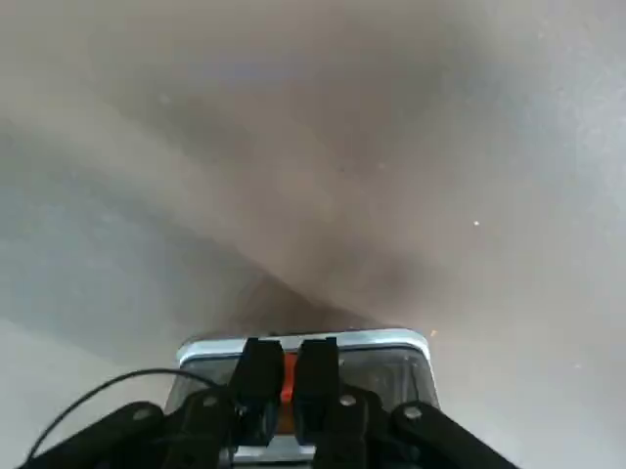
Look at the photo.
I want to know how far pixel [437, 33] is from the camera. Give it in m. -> I'd estimate 0.104 m.
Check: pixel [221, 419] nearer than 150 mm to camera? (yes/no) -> Yes
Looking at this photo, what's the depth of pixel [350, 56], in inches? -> Around 4.3 in.
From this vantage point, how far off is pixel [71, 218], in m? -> Approximately 0.148 m.
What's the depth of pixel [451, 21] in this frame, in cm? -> 10.2 cm or so.
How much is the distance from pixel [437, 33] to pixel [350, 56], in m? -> Best guess: 0.024 m.
